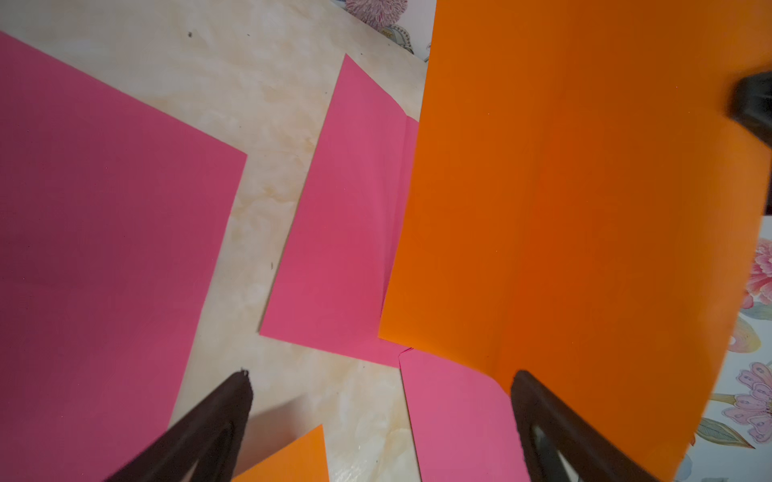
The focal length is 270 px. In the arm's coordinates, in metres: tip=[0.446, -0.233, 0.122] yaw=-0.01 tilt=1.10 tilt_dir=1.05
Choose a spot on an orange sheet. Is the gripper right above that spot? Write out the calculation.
Orange sheet: at (298, 462)
Where the gripper would land: (261, 378)
Gap right in the picture ≈ 0.023 m
Gap up in the picture ≈ -0.042 m
Picture right, in the arm's axes = (cos(yaw), sin(yaw)) = (cos(-0.01), sin(-0.01)) = (1.000, -0.010)
Picture up, in the arm's axes = (-sin(yaw), cos(yaw)) = (0.010, 1.000)
Move = gap right · picture right + gap up · picture up = 0.023 · (1.000, -0.010) + (-0.042) · (0.010, 1.000) = (0.023, -0.042) m
New position = tip + move = (0.446, -0.233) + (0.023, -0.042) = (0.469, -0.275) m
Length of the move = √(0.023² + (-0.042)²) = 0.048 m
Lined up (within 0.02 m)? 0.048 ≥ 0.02, so no
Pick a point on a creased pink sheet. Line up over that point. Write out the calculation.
Creased pink sheet: at (325, 303)
Where the gripper would land: (261, 378)
Gap right in the picture ≈ 0.042 m
Gap up in the picture ≈ 0.047 m
Picture right, in the arm's axes = (cos(yaw), sin(yaw)) = (cos(-0.01), sin(-0.01)) = (1.000, -0.010)
Picture up, in the arm's axes = (-sin(yaw), cos(yaw)) = (0.010, 1.000)
Move = gap right · picture right + gap up · picture up = 0.042 · (1.000, -0.010) + 0.047 · (0.010, 1.000) = (0.042, 0.047) m
New position = tip + move = (0.446, -0.233) + (0.042, 0.047) = (0.488, -0.186) m
Length of the move = √(0.042² + 0.047²) = 0.063 m
Lined up to begin with (within 0.02 m)? 0.063 ≥ 0.02, so no
